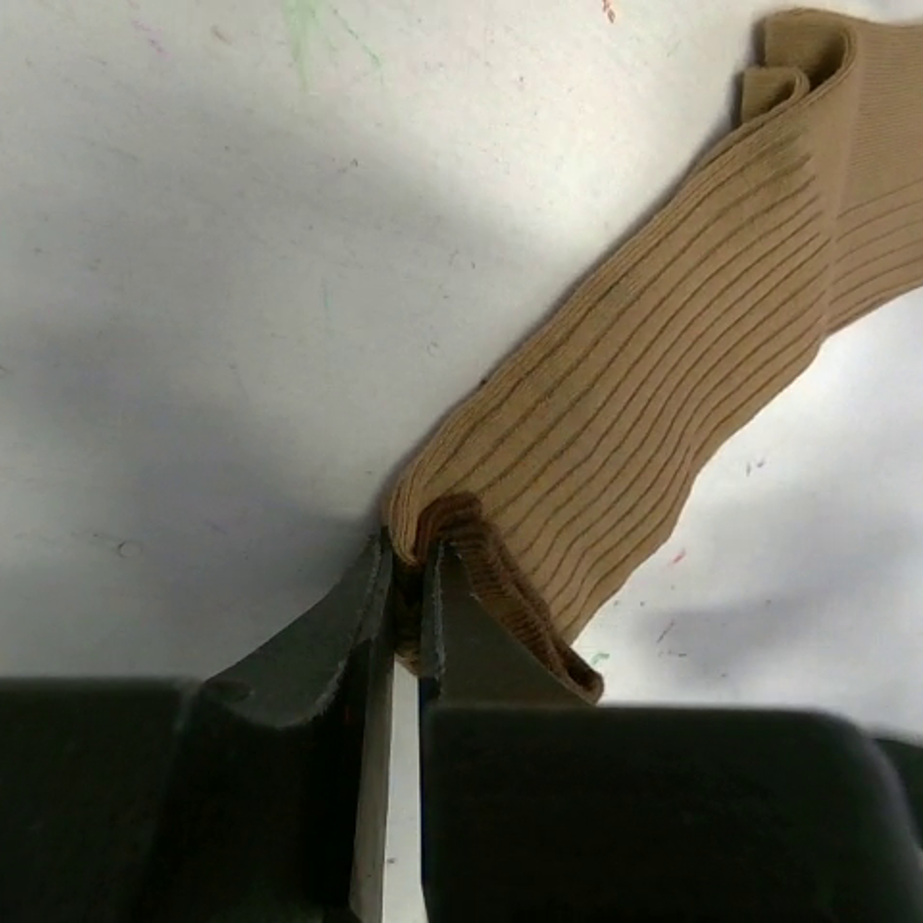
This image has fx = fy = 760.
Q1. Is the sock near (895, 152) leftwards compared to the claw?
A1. No.

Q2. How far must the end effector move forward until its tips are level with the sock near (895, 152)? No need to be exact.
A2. Roughly 5 in.

